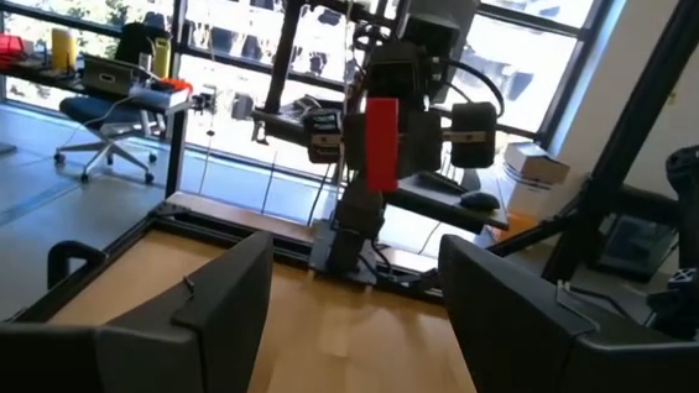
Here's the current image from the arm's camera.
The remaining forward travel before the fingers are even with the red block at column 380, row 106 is 23.1 cm.
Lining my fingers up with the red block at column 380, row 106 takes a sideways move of 4.1 cm right.
